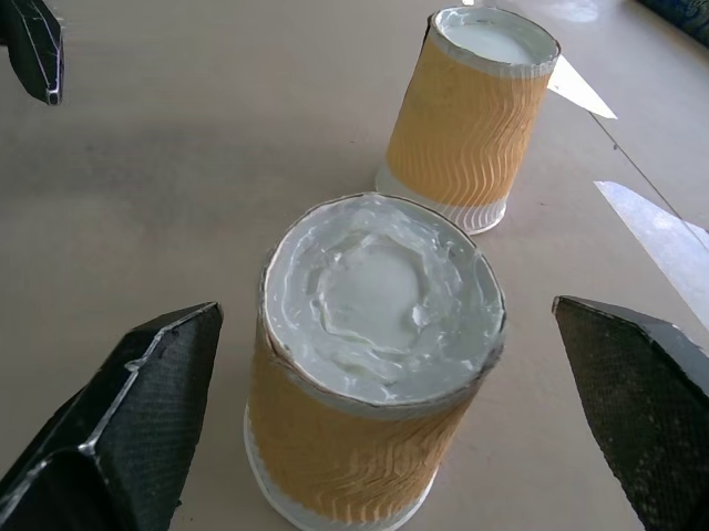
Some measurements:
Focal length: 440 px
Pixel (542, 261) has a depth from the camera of 21.6 centimeters.
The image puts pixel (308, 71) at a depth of 29.8 centimeters.
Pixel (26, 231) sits 18.7 centimeters from the camera.
